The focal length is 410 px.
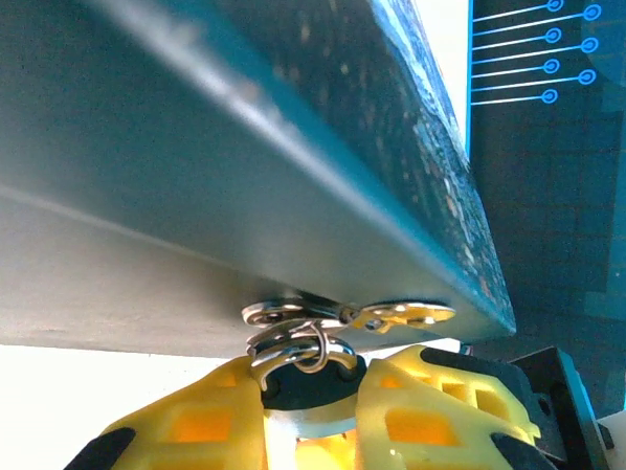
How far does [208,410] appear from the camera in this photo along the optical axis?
0.068 metres

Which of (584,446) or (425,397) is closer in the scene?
(425,397)

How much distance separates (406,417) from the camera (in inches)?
2.66

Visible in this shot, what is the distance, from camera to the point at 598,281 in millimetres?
536

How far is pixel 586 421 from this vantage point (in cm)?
13.5

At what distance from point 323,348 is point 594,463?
10.9cm

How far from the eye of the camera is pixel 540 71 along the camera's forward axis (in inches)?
20.90

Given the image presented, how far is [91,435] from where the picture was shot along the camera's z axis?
0.131m

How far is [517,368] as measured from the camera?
13.7 centimetres

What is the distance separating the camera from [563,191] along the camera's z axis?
1.771 ft

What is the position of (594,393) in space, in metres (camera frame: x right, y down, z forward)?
(0.386, 0.217, 0.560)

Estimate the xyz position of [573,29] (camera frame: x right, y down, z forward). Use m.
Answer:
(0.322, -0.254, 0.506)

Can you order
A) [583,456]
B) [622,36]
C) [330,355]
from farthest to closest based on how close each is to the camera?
[622,36] > [583,456] > [330,355]

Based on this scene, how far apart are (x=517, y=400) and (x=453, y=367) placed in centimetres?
2.2

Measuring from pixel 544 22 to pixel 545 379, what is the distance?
1.777 feet

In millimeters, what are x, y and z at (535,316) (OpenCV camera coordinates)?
(318, 117, 584)

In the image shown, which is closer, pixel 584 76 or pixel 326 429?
pixel 326 429

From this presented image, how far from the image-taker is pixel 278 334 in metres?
0.080

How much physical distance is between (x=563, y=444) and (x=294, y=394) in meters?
0.108

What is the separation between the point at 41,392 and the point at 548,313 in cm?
61.8

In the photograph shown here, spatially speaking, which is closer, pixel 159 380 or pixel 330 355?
pixel 330 355

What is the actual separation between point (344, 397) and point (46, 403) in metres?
0.097

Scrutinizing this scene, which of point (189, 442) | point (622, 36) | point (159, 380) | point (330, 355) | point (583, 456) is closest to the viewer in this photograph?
point (189, 442)
